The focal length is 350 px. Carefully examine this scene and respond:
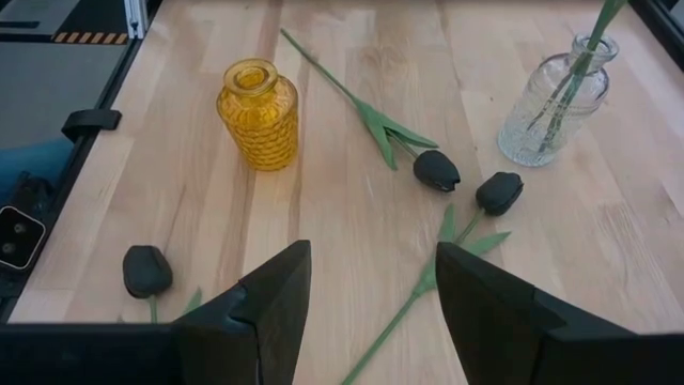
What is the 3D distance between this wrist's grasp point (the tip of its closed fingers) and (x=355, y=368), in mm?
189

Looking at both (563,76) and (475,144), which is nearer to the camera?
(563,76)

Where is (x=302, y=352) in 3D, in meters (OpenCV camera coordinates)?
(-0.032, 0.122, 0.266)

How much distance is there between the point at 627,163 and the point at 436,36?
0.911 feet

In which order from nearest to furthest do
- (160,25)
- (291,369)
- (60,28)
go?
(291,369) → (160,25) → (60,28)

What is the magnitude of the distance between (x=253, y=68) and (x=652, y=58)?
52.4 cm

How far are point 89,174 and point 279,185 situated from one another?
0.196 meters

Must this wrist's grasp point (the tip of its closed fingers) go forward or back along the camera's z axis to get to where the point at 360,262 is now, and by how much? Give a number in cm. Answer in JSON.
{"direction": "forward", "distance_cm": 19.6}

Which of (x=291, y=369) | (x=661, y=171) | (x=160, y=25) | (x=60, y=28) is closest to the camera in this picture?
(x=291, y=369)

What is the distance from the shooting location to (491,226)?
1.068 feet

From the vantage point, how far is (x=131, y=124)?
0.385 meters

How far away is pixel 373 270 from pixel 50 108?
6.073 feet

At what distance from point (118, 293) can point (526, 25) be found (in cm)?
59.7

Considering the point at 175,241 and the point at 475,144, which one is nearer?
the point at 175,241

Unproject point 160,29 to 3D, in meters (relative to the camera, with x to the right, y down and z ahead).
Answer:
(-0.255, -0.230, 0.478)

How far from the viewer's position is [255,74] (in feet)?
0.963

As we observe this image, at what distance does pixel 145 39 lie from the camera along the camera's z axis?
0.466m

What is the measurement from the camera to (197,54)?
1.478 ft

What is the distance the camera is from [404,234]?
0.320 m

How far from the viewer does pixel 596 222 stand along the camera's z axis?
1.080 feet

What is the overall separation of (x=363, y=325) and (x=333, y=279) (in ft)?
0.148

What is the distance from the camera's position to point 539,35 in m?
0.482

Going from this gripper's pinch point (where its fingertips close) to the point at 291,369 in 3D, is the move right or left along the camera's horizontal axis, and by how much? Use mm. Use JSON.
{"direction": "left", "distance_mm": 23}

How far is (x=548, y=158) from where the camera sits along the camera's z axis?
0.355 m

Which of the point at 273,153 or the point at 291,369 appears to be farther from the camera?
the point at 273,153

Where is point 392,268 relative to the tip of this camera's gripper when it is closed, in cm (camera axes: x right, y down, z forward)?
(3.2, 4.7, 19.4)

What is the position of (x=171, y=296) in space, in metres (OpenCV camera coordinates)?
(-0.144, 0.086, 0.287)
